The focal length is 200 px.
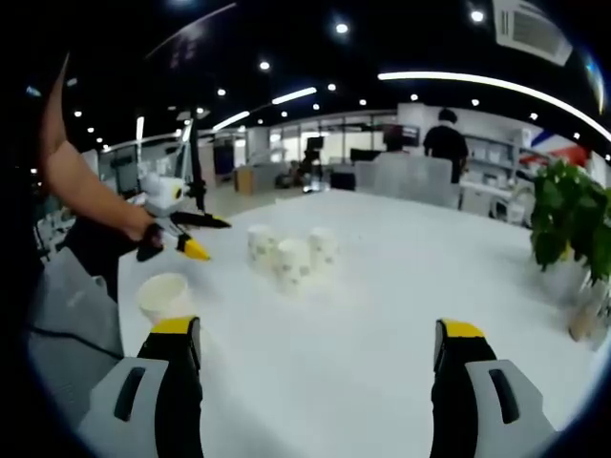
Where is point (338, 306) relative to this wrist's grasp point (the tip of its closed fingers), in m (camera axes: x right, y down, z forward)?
(0.024, 0.061, 0.171)

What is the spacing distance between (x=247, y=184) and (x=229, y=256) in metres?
5.119

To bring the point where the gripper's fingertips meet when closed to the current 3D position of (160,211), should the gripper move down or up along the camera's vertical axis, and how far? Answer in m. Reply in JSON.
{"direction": "up", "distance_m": 0.092}

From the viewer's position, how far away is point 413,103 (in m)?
3.795

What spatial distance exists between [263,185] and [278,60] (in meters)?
3.360

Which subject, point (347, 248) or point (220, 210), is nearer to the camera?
point (347, 248)

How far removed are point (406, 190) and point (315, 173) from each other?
472.9 cm

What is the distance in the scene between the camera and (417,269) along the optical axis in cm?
38.4

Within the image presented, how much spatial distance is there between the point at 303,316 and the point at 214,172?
6.092 metres

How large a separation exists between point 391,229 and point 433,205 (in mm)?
515

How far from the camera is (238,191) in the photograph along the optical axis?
5407 mm

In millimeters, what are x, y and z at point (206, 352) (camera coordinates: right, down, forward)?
(-142, 158, 202)

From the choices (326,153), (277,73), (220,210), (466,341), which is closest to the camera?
(466,341)

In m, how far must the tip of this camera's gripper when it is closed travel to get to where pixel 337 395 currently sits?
0.121

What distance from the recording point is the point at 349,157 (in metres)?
5.226

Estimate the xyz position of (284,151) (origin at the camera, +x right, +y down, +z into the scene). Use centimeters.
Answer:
(-87.7, -232.5, 545.3)

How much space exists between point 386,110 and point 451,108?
180.9 centimetres

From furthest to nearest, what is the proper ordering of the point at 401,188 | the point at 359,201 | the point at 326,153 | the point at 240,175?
the point at 326,153 > the point at 240,175 > the point at 401,188 > the point at 359,201

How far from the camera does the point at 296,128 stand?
5.440m

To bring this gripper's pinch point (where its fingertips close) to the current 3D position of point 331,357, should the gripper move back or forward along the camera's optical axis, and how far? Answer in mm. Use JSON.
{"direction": "forward", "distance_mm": 82}

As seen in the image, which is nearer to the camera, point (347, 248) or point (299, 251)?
point (299, 251)

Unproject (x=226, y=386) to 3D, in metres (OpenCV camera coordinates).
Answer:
(-0.099, 0.173, 0.160)

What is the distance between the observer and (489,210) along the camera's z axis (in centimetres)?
184.1

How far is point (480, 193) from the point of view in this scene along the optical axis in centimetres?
190.3

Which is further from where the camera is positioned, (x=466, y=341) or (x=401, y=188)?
(x=401, y=188)

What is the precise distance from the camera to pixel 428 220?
68.6 cm

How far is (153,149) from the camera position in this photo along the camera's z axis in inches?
162.67
